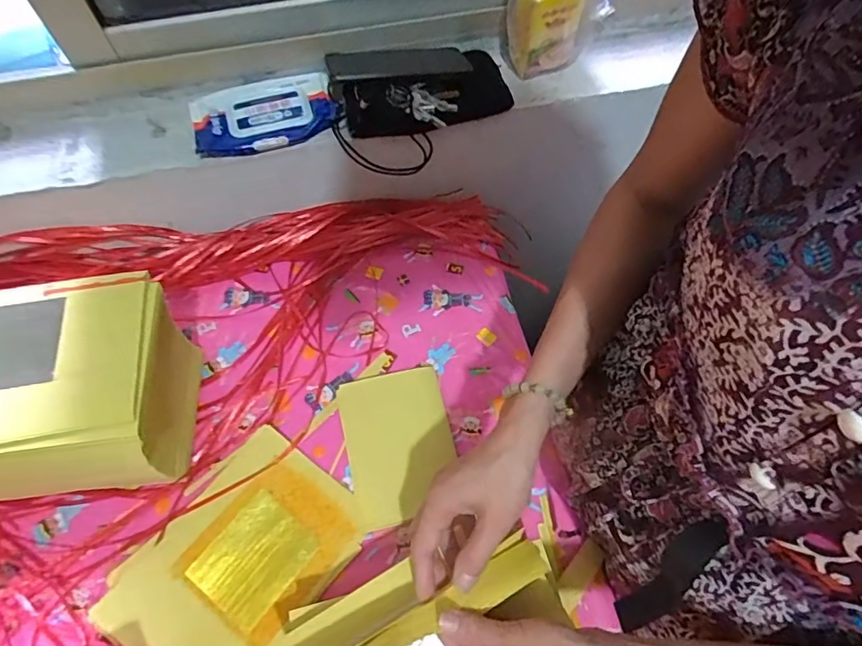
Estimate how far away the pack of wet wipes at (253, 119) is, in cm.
62.9
